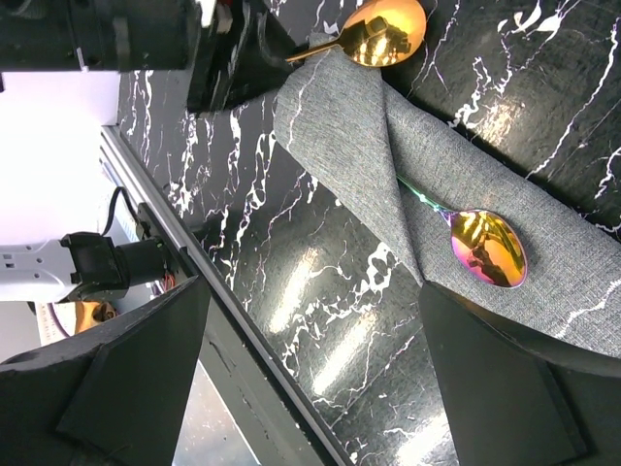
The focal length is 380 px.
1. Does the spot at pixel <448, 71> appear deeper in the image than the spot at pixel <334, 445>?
Nope.
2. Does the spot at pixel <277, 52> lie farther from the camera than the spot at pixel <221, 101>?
Yep.
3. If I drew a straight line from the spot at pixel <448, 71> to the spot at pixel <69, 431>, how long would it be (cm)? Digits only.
24.4
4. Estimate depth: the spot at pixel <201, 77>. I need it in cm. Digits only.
23.0
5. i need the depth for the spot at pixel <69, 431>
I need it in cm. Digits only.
6.6
